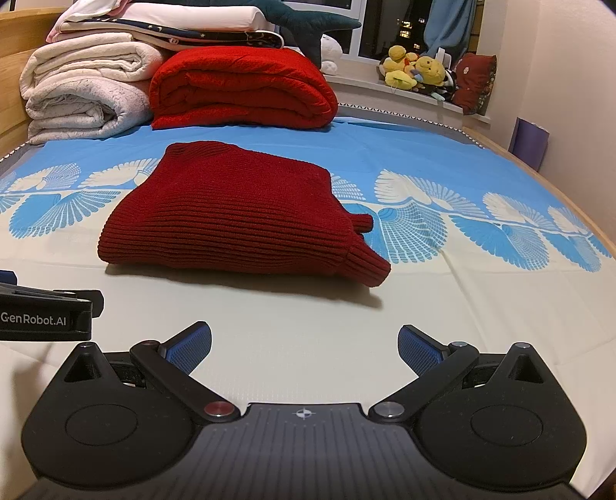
**Depth to point x=169, y=225, please. Use mm. Format: JSON**
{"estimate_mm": 272}

**the depth at point x=464, y=352? Use mm. Format: JSON**
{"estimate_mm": 80}

**Depth reading at point x=275, y=367? Use mm. Format: JSON**
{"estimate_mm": 236}

**Which is further off, point x=306, y=170 or point x=324, y=383? Format: JSON**
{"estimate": "point x=306, y=170"}

